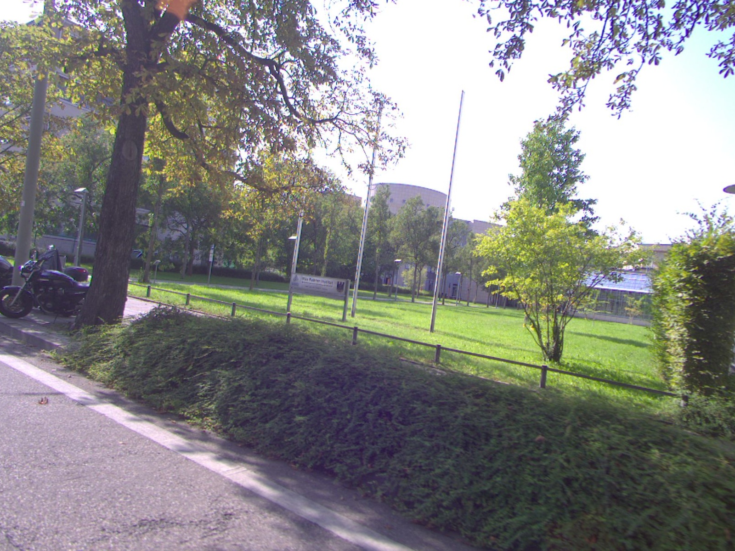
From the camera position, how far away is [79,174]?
2470cm

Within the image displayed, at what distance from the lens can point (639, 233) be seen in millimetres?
10003

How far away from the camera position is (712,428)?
634 centimetres

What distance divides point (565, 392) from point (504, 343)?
7.03 meters

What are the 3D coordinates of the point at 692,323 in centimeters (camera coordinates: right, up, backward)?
(524, -75, -711)

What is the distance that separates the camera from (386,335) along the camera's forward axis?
40.1 ft

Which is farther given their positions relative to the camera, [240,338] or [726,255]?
[726,255]

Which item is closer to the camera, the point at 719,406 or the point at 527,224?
the point at 719,406

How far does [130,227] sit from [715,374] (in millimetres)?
10102

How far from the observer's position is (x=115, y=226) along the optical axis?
26.8 ft

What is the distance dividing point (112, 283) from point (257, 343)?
4282 mm

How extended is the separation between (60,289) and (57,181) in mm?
19450

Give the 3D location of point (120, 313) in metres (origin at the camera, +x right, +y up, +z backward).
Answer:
(-4.45, -0.66, -8.33)

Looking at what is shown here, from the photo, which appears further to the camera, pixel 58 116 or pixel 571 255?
pixel 58 116

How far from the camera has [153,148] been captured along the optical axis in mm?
10887

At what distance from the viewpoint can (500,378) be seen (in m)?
8.34

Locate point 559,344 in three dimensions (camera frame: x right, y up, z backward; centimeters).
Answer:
(464, -159, -1072)

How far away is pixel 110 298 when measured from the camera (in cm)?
813

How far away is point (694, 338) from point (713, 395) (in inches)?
40.1

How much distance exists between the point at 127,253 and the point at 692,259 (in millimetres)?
9724

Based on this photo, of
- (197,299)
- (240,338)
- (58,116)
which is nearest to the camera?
(240,338)

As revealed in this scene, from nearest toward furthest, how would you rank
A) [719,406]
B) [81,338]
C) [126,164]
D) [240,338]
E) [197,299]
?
[240,338] → [719,406] → [81,338] → [126,164] → [197,299]

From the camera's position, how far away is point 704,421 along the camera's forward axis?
6.48 metres
